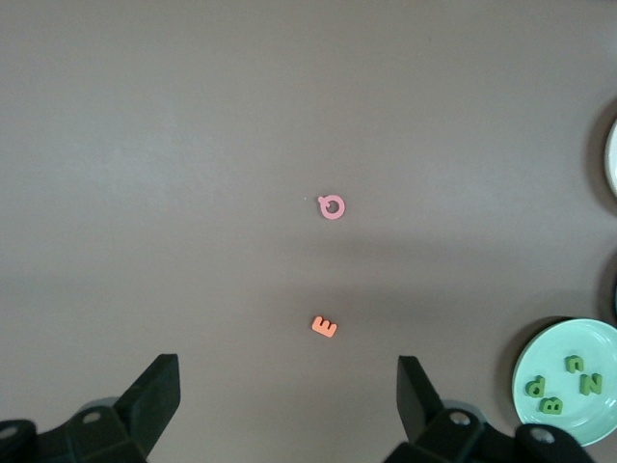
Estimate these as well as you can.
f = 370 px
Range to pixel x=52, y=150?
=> 470 millimeters
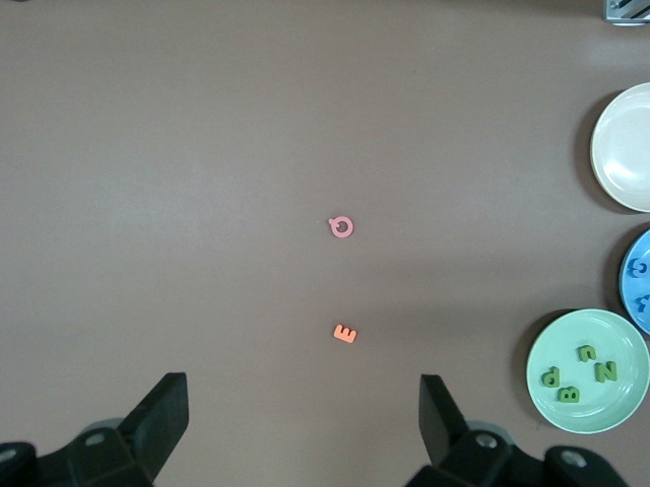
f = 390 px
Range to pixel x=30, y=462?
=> 99 millimeters
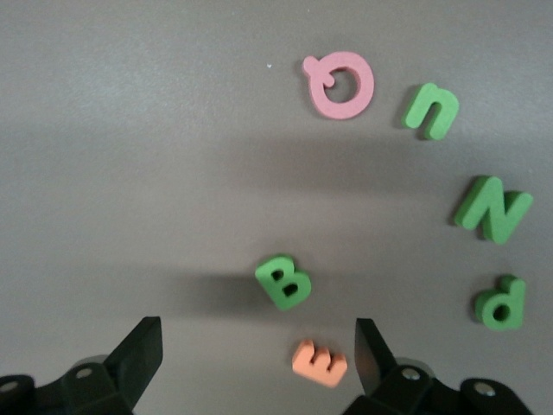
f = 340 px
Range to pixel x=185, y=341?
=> 213 millimeters
